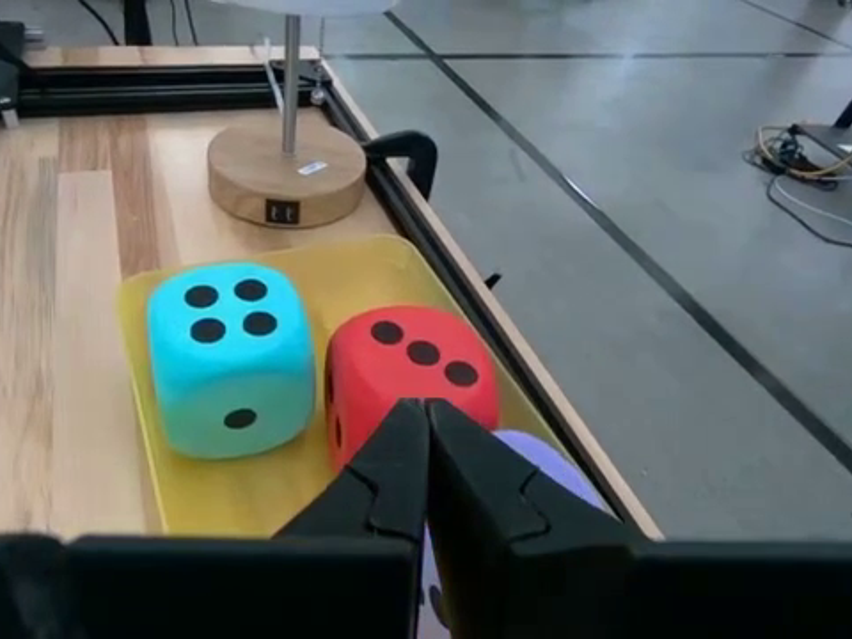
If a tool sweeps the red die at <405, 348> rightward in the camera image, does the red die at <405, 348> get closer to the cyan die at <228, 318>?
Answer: no
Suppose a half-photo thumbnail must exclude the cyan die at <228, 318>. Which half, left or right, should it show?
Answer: right
